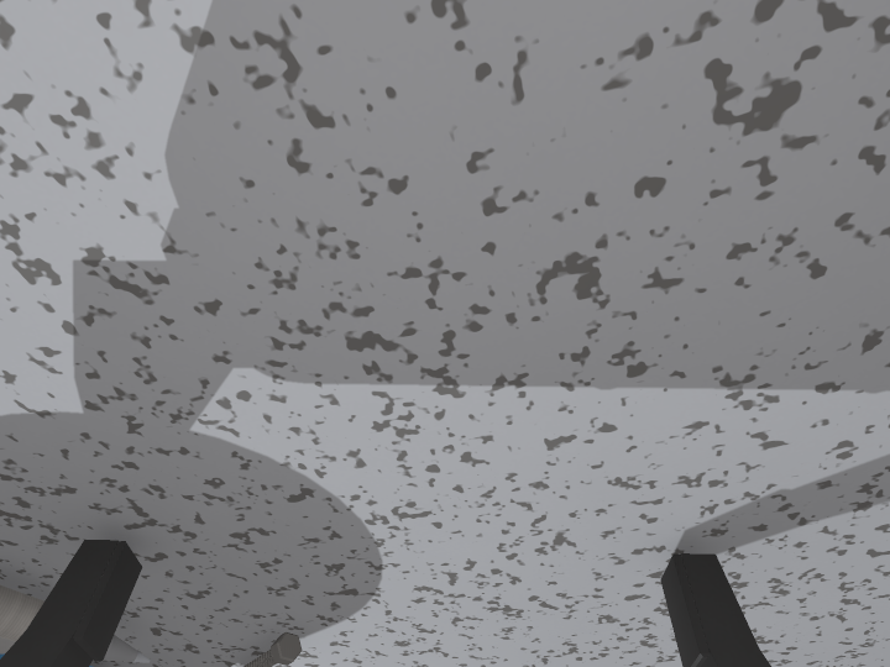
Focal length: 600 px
To be level with point (847, 652), the gripper must still advance 0.5 cm.
The TCP must translate sideways to align with the bolt located at (279, 652), by 3.2 cm to the left.
In this image, point (847, 652) sits on the gripper's right.
